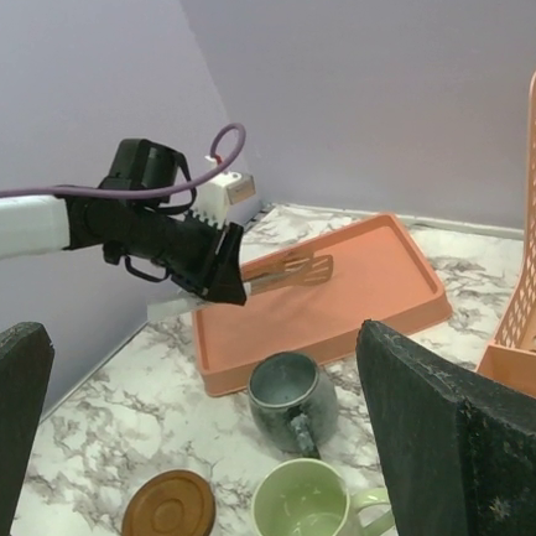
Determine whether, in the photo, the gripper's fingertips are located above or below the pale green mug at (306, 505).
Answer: Above.
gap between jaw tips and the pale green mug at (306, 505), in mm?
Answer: About 424 mm.
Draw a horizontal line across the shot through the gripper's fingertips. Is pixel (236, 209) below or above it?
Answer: Above.
